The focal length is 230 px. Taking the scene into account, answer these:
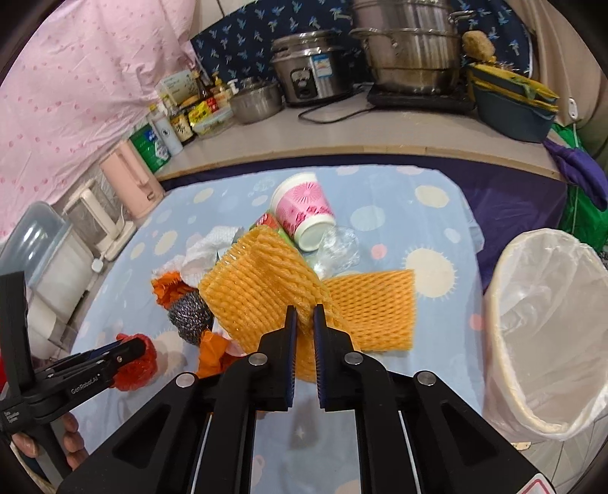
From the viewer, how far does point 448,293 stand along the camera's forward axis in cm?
21.2

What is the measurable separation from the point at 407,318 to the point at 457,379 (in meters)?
0.08

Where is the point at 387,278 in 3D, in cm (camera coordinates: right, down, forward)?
(7.1, 2.0, 19.5)

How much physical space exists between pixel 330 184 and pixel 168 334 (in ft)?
1.08

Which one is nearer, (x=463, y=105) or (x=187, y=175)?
(x=463, y=105)

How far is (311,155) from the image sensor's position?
0.43 m

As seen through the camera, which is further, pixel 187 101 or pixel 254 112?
pixel 187 101

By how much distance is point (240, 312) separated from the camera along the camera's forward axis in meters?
0.13

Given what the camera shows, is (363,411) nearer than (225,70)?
Yes

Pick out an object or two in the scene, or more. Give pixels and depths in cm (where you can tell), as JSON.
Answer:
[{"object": "pink paper cup", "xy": [304, 211], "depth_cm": 26.7}, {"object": "white lined bin", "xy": [547, 327]}]

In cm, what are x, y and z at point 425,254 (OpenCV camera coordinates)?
(13.8, -0.2, 24.6)

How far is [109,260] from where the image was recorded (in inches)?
19.48

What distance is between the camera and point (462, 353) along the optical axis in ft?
0.56

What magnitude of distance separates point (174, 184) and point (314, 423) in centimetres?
75.0

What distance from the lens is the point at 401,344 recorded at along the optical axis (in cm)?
16.4

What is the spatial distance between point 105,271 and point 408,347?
717mm

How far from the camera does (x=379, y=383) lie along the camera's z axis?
65mm

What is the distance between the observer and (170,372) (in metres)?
0.22
